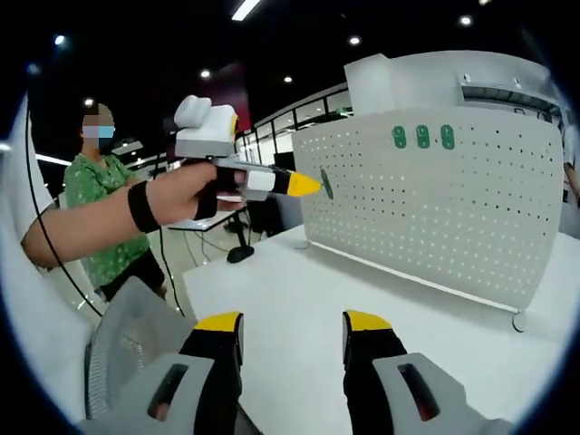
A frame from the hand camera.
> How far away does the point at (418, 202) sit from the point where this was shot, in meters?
Close to 0.323 meters.
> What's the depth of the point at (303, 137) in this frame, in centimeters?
Roughly 52.0 centimeters.
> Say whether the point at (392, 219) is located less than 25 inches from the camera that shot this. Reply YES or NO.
YES
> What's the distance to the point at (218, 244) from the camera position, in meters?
Approximately 2.881 meters.
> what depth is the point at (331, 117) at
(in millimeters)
3612 millimeters from the camera.
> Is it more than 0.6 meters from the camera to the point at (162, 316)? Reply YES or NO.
NO
